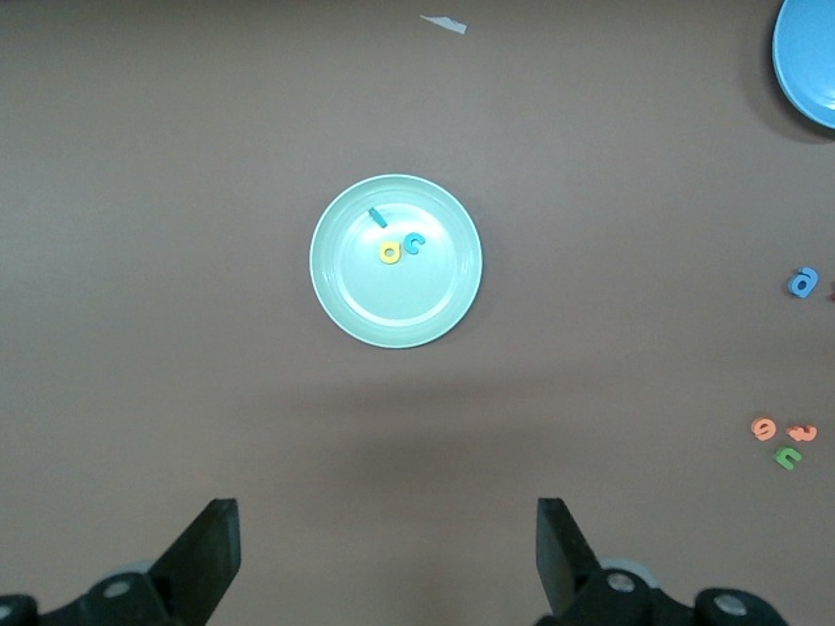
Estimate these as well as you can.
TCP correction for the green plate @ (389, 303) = 2.8 cm to the left / 4.2 cm up
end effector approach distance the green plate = 43.9 cm
